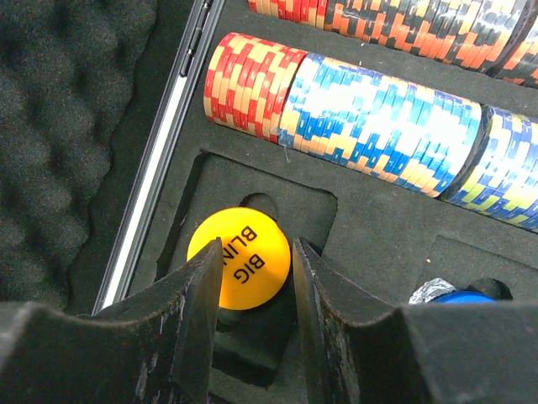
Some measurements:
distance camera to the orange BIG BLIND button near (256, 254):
15.3 cm.
